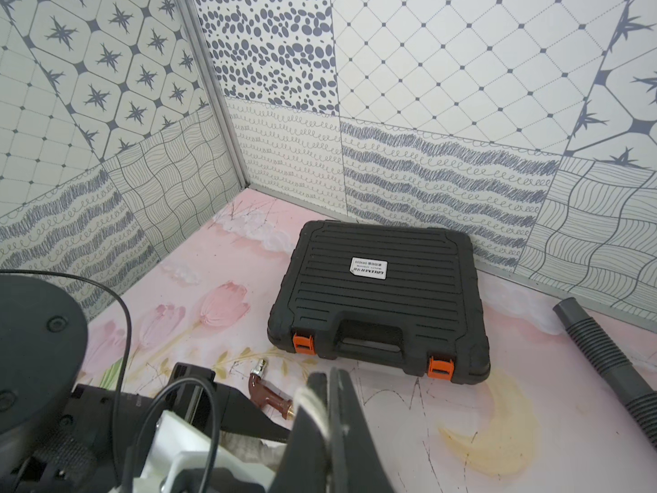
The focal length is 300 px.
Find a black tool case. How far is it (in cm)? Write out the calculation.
Position in the image: (406, 320)
Edges: (285, 275), (482, 312)
Size in pixels = √((482 − 285)² + (312 − 275)²) = 200 px
Real size ≈ 35.8 cm
Distance = focal length × real size / size in pixels = 300 × 35.8 / 200 = 53.7 cm
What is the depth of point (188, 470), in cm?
15.6
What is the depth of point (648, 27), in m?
0.359
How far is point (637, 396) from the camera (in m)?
0.431
